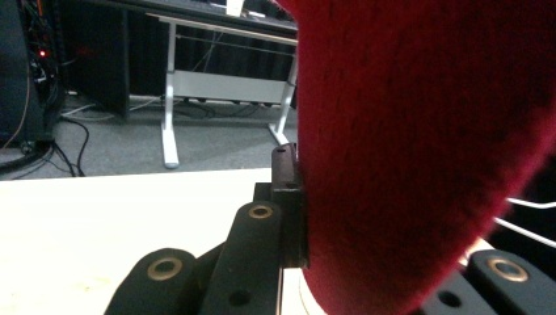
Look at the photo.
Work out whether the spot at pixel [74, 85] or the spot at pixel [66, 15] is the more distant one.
The spot at pixel [74, 85].
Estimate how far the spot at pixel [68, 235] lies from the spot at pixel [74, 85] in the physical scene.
175 cm.
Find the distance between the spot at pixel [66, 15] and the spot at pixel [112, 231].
165 cm.
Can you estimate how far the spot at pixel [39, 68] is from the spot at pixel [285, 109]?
131 cm.
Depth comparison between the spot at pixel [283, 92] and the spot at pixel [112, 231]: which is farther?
The spot at pixel [283, 92].
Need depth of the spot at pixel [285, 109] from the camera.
190 cm.
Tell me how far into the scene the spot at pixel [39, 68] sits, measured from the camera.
136 cm.
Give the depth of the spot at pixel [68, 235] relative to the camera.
35 cm.
